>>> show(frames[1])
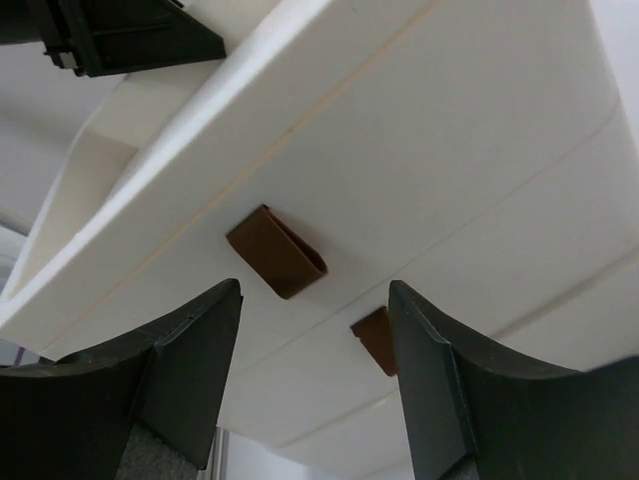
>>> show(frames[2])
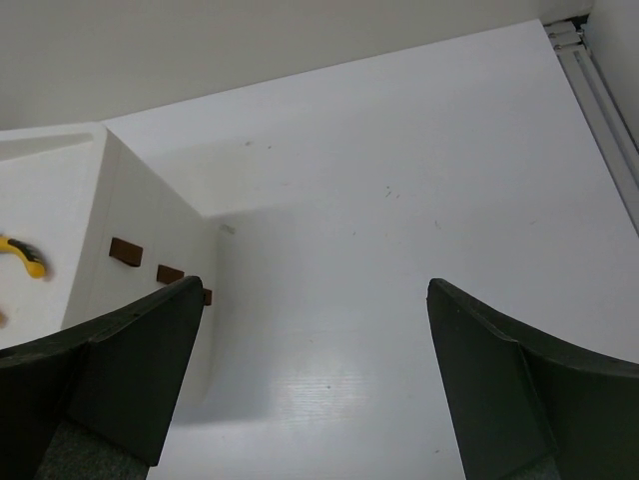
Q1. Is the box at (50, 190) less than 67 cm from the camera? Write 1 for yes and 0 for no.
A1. 1

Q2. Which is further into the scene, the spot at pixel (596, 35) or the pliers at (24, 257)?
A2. The spot at pixel (596, 35)

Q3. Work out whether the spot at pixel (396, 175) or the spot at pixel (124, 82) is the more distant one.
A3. The spot at pixel (124, 82)

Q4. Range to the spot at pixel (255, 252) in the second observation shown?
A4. Roughly 59.5 cm

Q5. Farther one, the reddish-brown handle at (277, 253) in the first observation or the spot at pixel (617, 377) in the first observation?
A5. The reddish-brown handle at (277, 253) in the first observation

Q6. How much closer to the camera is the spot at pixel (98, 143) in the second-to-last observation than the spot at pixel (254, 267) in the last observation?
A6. 29.1 cm

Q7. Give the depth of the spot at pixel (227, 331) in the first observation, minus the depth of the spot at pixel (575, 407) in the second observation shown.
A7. 6.6 cm

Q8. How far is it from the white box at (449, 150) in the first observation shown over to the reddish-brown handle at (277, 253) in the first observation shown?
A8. Roughly 7.2 cm

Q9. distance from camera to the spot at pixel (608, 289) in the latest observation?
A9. Roughly 46.0 cm

